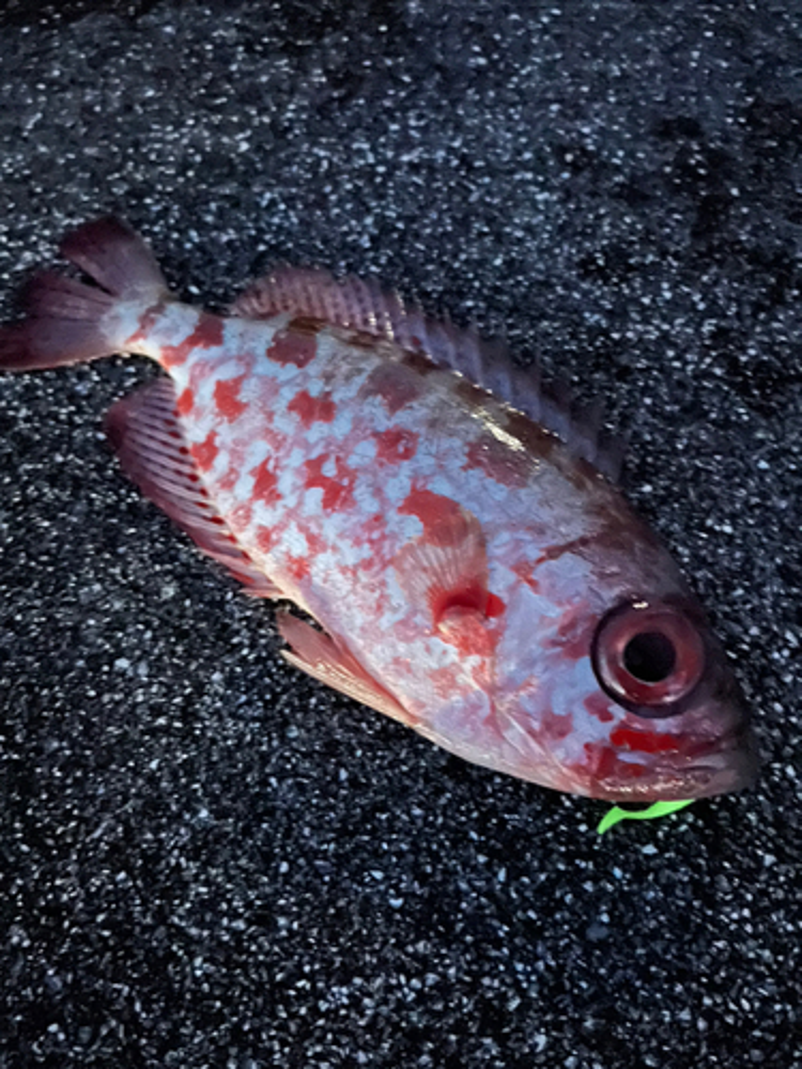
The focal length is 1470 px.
Prompt: depth check: the surface at column 291, row 379 vs the surface at column 356, row 125, which is farther
Response: the surface at column 356, row 125

Prompt: What is the Euclidean distance between the green plastic piece at column 640, row 813 and the surface at column 291, row 379 in centimeters? No need to be exact.
Response: about 15 cm

Prompt: How far is the green plastic piece at column 640, row 813 from where the picture was taken in centimeters? No need to be exact.
Response: about 39 cm

Prompt: For the surface at column 676, row 95 and the surface at column 261, row 877, which is farther from the camera?
Response: the surface at column 676, row 95

Prompt: What is the true 3D distance from the surface at column 676, row 95 to the surface at column 261, row 877 in centimeters? No need to be exact.
Response: about 32 cm

